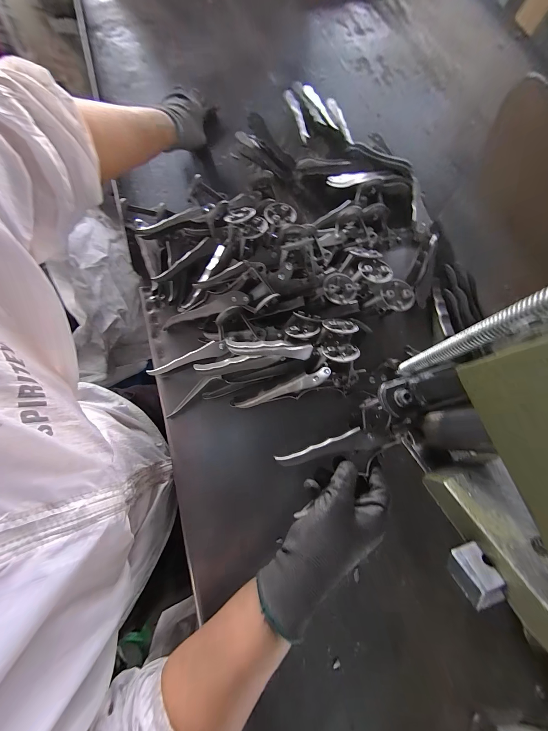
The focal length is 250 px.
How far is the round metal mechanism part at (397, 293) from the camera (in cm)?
33.1
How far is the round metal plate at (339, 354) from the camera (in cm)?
31.0
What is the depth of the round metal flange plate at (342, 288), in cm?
33.5
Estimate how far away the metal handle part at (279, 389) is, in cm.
33.1
